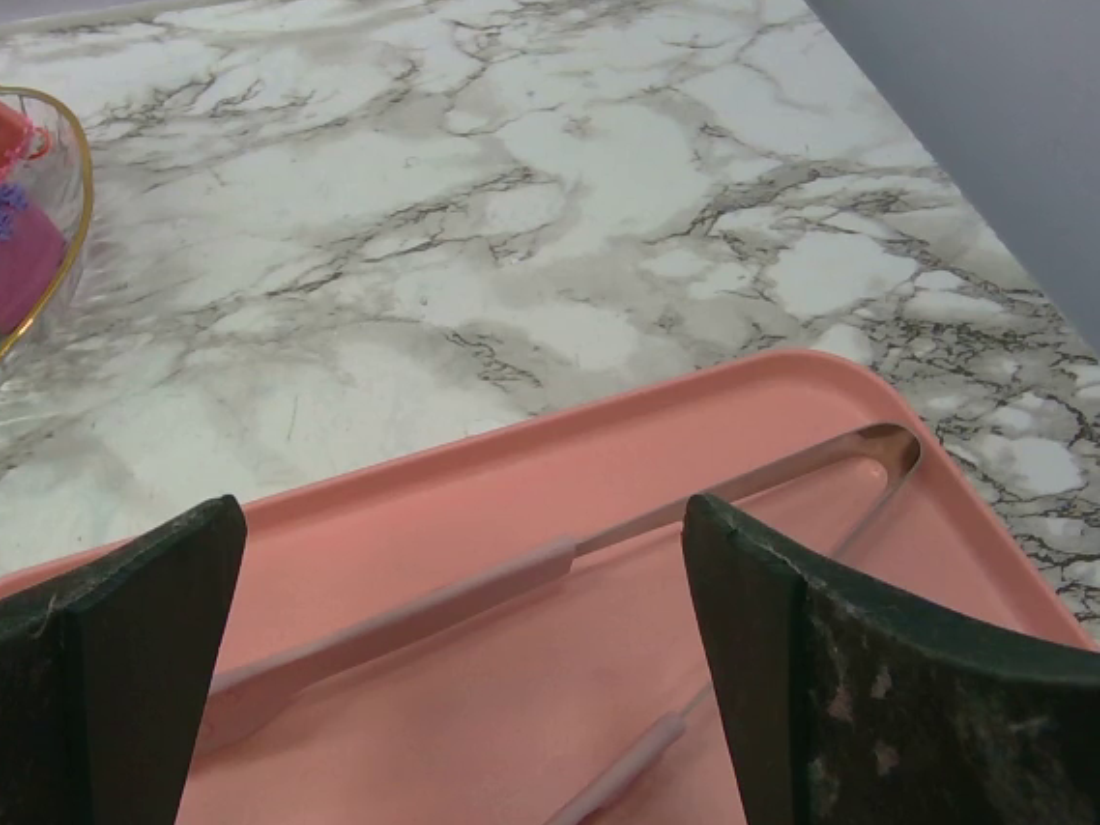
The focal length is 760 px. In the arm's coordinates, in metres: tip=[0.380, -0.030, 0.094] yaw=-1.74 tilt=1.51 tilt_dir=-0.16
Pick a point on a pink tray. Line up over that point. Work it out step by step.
Pink tray: at (424, 760)
Going straight down, the gripper lands at: (480, 652)
Gap right in the image ≈ -0.015 m
Gap up in the image ≈ -0.028 m
Image right, in the arm's axes = (cos(yaw), sin(yaw)) = (cos(-1.74), sin(-1.74)) = (-0.168, -0.986)
Image up, in the arm's axes = (-sin(yaw), cos(yaw)) = (0.986, -0.168)
Move = gap right * image right + gap up * image up = -0.015 * (-0.168, -0.986) + (-0.028) * (0.986, -0.168) = (-0.025, 0.019) m
New position = tip + move = (0.380, -0.030) + (-0.025, 0.019) = (0.355, -0.011) m
Distance to move = sqrt((-0.025)^2 + 0.019^2) = 0.031 m
Lined up to begin with (within 0.02 m)? 0.031 >= 0.02, so no
